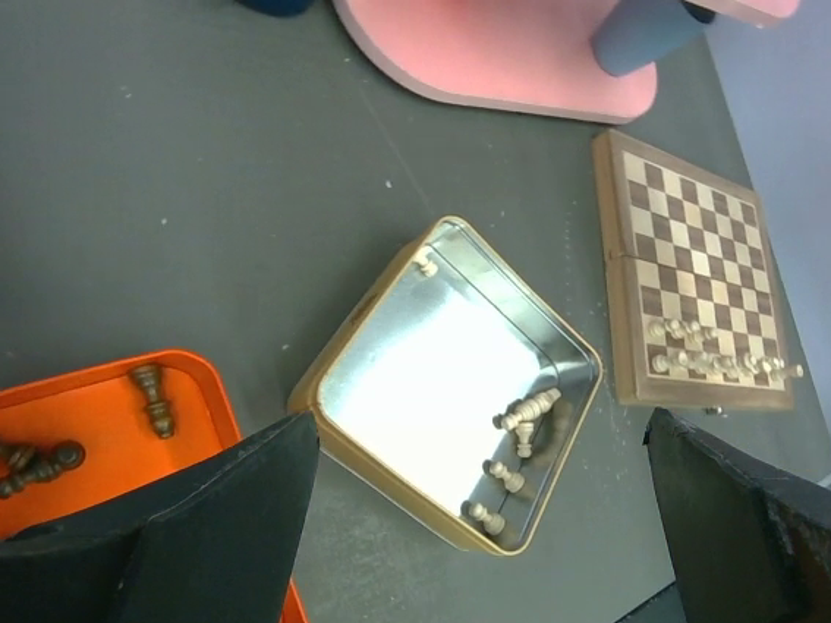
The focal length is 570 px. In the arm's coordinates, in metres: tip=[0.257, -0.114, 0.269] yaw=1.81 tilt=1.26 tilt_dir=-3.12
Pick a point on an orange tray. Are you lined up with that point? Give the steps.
Orange tray: pixel (93, 406)
Going straight down, the gripper lands at: (254, 492)
Error right in the image ~ -0.092 m
Error up in the image ~ 0.041 m
Image right, in the arm's axes = (cos(yaw), sin(yaw)) = (cos(1.81), sin(1.81)) = (-0.237, 0.972)
Image up, in the arm's axes = (-sin(yaw), cos(yaw)) = (-0.972, -0.237)
Move = error right * image right + error up * image up = -0.092 * (-0.237, 0.972) + 0.041 * (-0.972, -0.237) = (-0.018, -0.099) m
Goal = tip + move = (0.257, -0.114) + (-0.018, -0.099) = (0.239, -0.213) m
Distance to move = sqrt((-0.018)**2 + (-0.099)**2) = 0.101 m
Lined up (within 0.02 m)? 0.101 >= 0.02, so no
